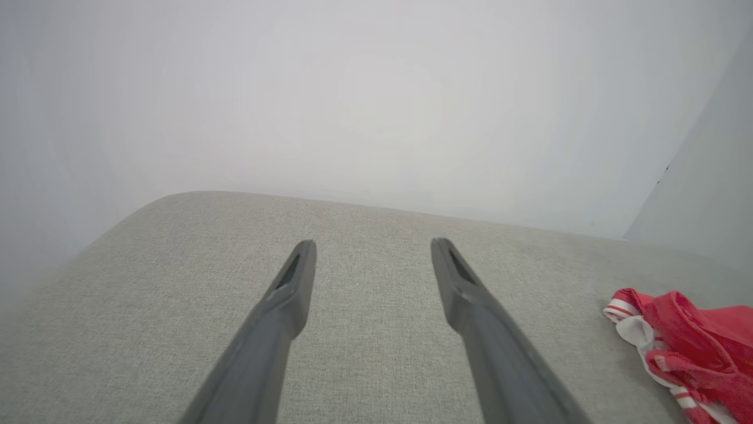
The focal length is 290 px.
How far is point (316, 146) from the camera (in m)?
0.599
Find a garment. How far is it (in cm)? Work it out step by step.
Position in the image: (694, 342)
Opposite edges: (678, 292), (678, 401)
Apparent span = 401 - 292 = 109 px
Physical span ≈ 9.3 cm
Distance = focal length · physical span / apparent span = 290 · 9.3 / 109 = 24.7 cm
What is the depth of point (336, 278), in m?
0.313
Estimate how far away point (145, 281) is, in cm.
28.8
